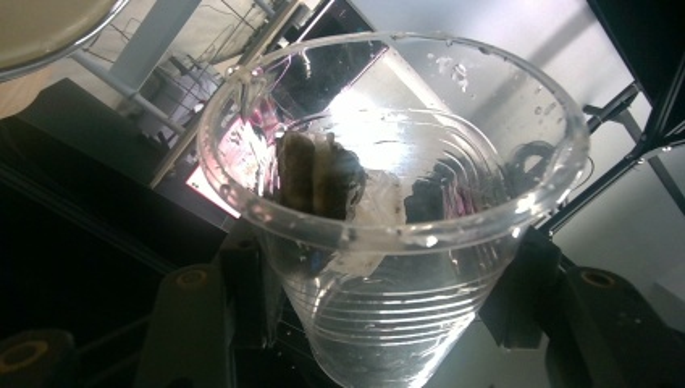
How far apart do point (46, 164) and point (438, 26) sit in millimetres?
1737

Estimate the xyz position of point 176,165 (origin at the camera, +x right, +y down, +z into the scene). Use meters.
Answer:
(-0.771, -0.130, 1.637)

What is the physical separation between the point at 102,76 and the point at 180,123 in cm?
39.1

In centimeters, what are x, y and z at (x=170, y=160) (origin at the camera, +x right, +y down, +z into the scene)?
(-74.8, -14.3, 152.9)

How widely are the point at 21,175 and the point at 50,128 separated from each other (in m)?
0.270

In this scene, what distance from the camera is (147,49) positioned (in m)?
1.595

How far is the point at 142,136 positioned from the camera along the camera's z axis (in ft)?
5.896

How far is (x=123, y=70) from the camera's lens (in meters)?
1.635

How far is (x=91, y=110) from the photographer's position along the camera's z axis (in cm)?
168.8

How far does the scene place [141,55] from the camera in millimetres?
1608

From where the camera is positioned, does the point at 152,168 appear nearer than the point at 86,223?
No

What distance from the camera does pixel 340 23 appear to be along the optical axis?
165.1 cm

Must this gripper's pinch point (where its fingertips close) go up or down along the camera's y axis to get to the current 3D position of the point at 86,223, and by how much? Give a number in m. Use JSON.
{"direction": "down", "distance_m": 0.108}

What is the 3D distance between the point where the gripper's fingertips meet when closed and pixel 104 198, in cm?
165.3

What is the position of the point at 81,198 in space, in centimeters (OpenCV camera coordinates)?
(-103.5, 1.8, 138.7)

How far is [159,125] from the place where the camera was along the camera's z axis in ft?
6.038

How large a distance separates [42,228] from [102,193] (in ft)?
0.799

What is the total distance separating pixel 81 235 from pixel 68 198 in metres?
0.175

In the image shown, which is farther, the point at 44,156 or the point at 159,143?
the point at 159,143

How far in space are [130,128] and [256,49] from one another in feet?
2.860

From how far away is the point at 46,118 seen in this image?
147.7cm

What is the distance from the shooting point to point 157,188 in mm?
1585

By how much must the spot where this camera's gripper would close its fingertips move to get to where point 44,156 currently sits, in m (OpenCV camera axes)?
(-1.203, -0.157, 1.287)
